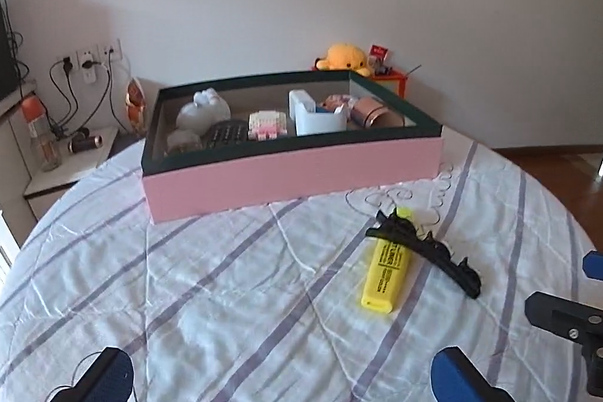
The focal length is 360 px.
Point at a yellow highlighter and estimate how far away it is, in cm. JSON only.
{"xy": [390, 258], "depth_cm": 24.2}
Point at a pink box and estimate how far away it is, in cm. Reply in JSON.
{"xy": [250, 173], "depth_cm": 29.9}
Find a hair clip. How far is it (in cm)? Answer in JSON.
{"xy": [393, 228], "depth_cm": 24.9}
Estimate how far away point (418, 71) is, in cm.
144.5
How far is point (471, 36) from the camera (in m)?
1.364
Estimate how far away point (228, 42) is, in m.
1.201
